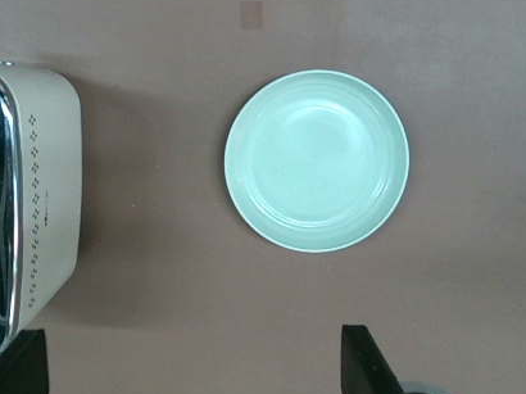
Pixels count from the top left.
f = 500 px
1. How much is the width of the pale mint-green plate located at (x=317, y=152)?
Approx. 7.8 inches.
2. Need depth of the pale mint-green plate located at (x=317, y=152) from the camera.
Approx. 21.6 inches.
